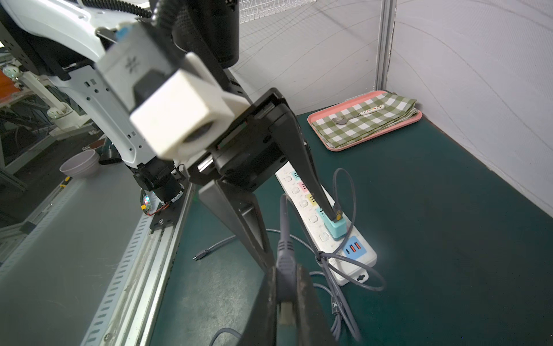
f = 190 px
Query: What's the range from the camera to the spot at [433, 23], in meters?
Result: about 0.52 meters
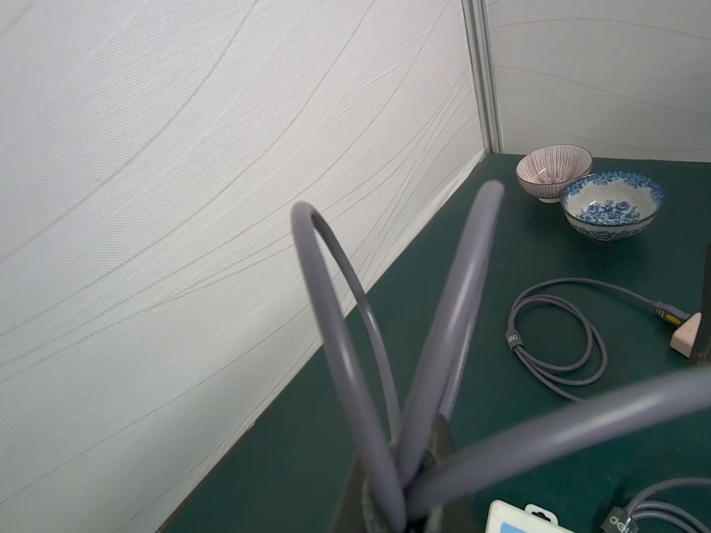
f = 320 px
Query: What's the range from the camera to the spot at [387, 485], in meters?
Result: about 0.07 meters
